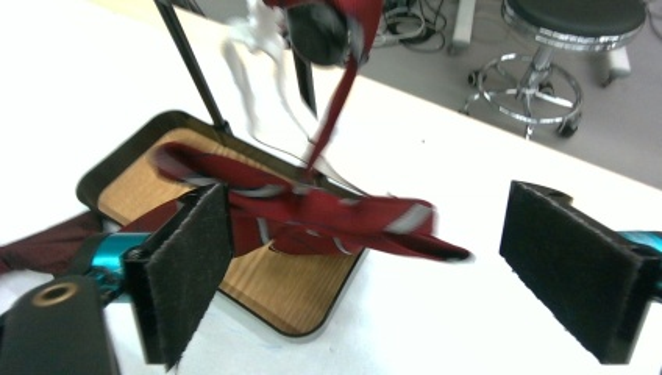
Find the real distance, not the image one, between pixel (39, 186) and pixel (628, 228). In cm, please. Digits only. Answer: 46.9
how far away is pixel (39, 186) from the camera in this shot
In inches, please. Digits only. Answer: 10.6
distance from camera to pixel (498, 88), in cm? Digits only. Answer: 119.1
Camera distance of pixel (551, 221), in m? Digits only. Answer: 0.079
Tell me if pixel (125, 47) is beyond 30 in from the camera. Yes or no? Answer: No
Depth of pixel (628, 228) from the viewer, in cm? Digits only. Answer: 26.6
